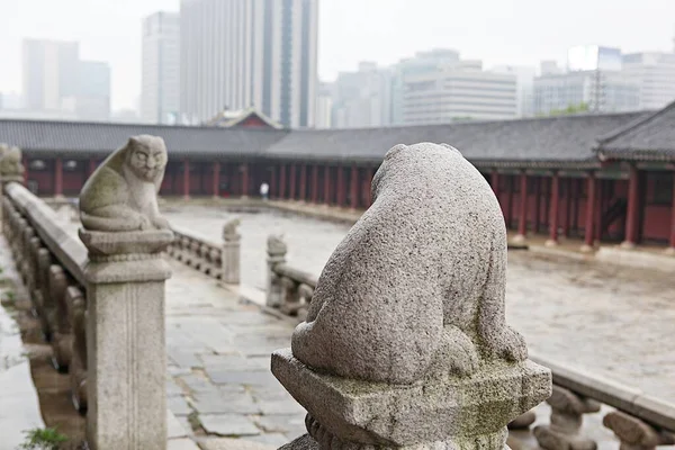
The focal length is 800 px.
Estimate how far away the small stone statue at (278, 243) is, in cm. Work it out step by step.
Opposite edges: (274, 234), (274, 255)
Physical size ≈ 30.4 cm
Size in the image = 255 - 234 = 21 px
Depth = focal length × physical size / size in the image = 800 × 30.4 / 21 = 1158.1 cm
